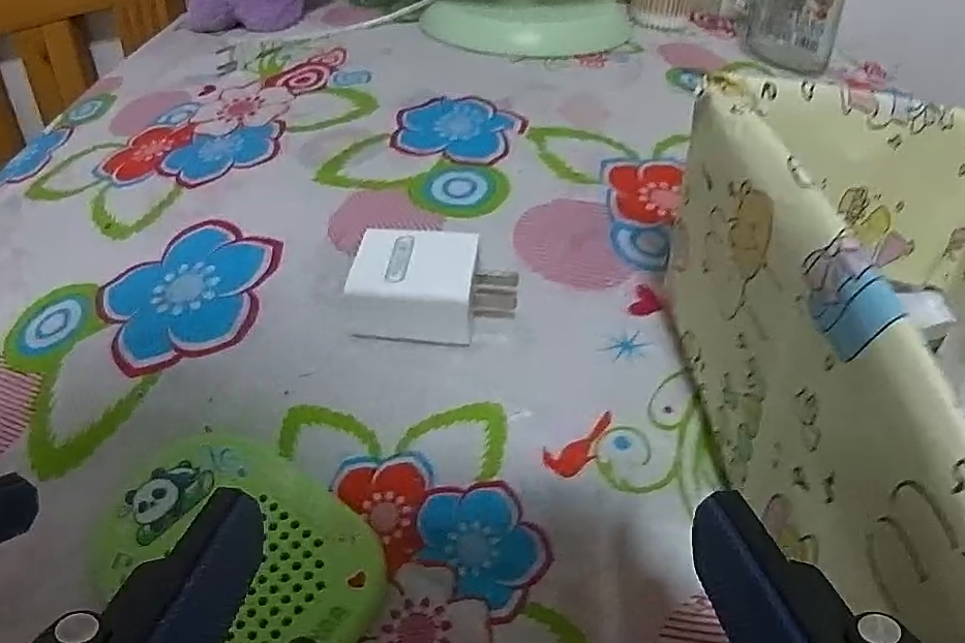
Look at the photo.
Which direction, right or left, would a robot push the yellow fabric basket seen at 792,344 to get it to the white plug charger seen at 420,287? left
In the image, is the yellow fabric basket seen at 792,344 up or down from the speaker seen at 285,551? up
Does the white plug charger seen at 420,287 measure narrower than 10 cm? Yep.
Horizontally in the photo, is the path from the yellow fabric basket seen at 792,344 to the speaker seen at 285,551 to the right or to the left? left
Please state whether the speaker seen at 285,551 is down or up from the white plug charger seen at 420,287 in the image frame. down
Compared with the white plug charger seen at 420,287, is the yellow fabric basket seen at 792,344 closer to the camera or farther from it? closer
